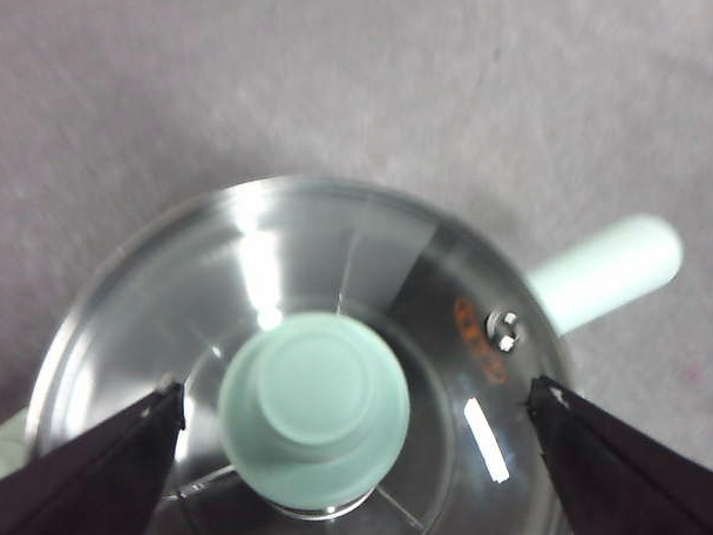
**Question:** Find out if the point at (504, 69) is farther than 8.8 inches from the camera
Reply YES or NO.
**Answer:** YES

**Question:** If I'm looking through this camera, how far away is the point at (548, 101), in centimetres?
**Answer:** 39

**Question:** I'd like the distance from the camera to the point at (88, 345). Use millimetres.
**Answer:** 163

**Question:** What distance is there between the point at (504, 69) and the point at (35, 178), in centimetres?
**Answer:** 33

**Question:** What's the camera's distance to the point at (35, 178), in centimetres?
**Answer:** 34

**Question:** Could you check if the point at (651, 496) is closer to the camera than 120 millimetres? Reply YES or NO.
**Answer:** YES

